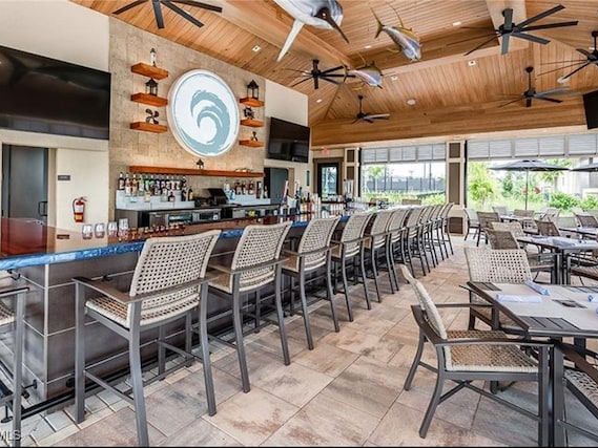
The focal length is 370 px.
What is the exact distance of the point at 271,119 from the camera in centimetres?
859

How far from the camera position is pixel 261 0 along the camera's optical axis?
5.72m

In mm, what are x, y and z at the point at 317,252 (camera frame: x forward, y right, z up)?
(3249, 163, -249)

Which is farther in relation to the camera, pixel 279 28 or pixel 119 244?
pixel 279 28

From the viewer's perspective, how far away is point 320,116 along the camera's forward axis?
12.1m

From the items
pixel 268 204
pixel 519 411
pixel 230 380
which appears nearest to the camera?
pixel 519 411

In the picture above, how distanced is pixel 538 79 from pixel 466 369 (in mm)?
8967

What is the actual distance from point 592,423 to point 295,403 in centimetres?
171

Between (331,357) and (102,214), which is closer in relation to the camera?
(331,357)

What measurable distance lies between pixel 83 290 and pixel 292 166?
323 inches

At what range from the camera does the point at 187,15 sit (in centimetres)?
444

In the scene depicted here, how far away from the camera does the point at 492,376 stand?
1941 mm

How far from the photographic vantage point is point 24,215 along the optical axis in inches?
208

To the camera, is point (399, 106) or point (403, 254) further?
point (399, 106)

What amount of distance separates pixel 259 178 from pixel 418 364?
664cm

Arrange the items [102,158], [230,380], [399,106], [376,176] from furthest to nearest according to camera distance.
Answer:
[376,176]
[399,106]
[102,158]
[230,380]

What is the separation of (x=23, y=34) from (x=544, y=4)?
740cm

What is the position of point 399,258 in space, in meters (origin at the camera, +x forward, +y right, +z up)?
(6.92, 1.86, -0.64)

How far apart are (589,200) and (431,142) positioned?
173 inches

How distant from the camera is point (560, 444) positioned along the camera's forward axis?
1725 millimetres

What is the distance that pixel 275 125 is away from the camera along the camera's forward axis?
8.61 meters

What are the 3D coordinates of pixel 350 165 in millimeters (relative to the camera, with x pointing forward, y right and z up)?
(13332, 1834, 2108)

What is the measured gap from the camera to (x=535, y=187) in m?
11.2
